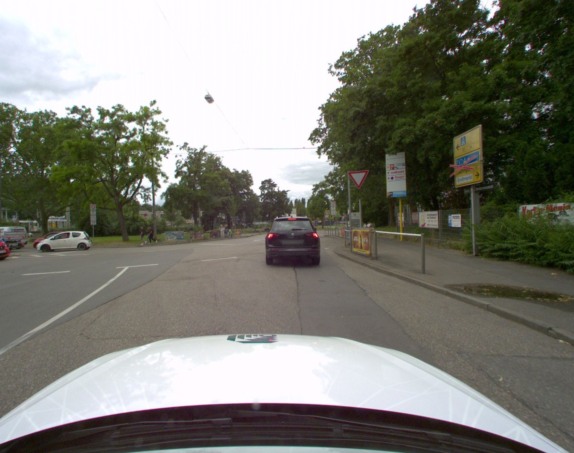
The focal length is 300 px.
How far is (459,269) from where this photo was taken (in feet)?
27.7

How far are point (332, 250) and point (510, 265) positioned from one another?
7.31m

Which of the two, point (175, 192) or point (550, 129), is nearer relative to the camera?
point (550, 129)

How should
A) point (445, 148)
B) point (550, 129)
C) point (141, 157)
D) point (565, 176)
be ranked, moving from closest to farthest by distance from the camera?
point (565, 176) → point (445, 148) → point (550, 129) → point (141, 157)

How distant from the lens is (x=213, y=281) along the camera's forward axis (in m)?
7.25

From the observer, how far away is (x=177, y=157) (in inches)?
1425

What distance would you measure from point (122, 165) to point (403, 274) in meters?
30.0

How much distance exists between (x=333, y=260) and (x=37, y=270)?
10.8 metres

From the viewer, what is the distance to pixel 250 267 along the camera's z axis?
9.47 meters

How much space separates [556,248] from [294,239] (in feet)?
20.3

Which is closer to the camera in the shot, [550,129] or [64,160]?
[550,129]

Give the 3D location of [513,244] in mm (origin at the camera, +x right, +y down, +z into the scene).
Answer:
(5982, 473, 9050)

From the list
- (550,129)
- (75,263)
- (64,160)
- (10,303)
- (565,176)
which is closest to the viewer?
(10,303)

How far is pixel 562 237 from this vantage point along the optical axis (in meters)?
7.50

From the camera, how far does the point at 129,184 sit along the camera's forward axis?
29.7m

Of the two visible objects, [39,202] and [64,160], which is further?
[39,202]

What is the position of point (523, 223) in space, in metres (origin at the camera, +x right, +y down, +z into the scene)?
(6.19, -0.09, 9.00)

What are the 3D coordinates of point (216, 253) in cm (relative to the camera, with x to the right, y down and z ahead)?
(-340, 127, 1392)

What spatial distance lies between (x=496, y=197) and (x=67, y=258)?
719 inches

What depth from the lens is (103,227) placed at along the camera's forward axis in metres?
44.6

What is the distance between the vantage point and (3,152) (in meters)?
33.2

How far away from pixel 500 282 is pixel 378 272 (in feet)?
8.64

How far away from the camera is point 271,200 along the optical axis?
73.3 m
